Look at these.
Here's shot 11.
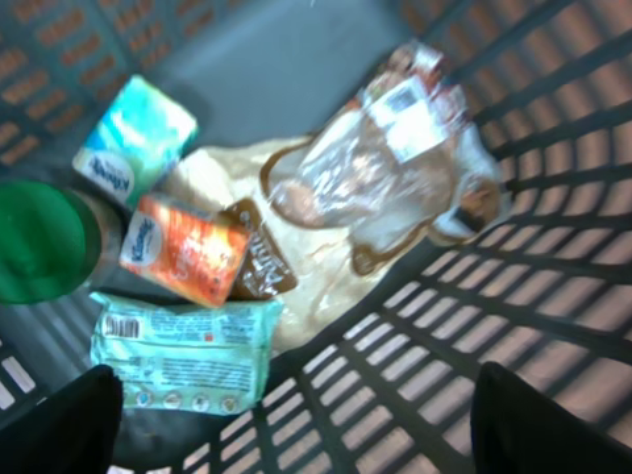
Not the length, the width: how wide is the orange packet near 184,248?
approximately 0.053 m
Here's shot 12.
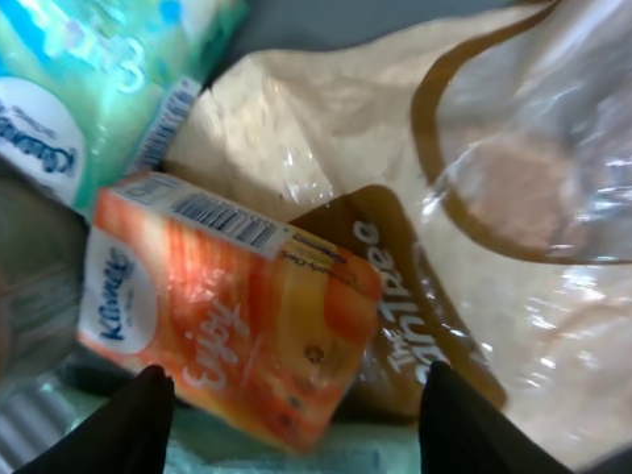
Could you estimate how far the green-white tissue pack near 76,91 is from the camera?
approximately 0.112 m
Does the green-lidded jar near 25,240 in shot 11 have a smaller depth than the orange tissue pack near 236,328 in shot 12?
no
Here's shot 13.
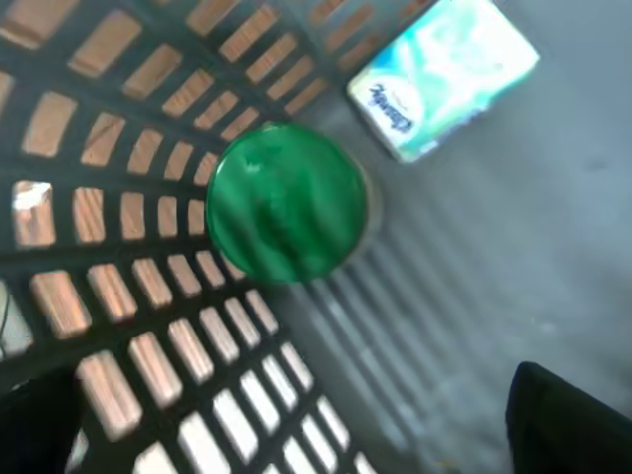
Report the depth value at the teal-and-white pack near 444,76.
approximately 0.204 m
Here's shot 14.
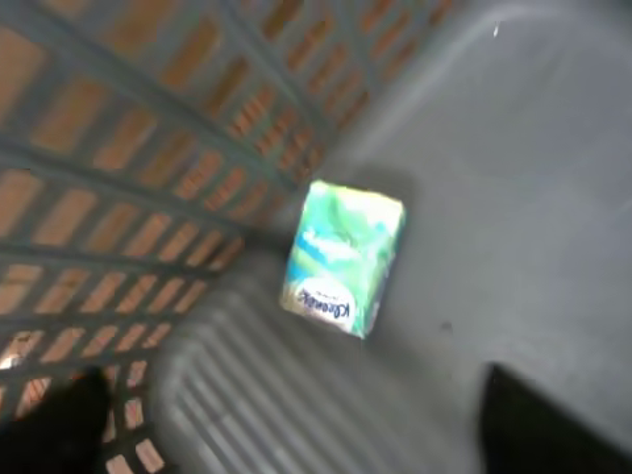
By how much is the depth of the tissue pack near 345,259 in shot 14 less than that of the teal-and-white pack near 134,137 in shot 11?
0.050 m
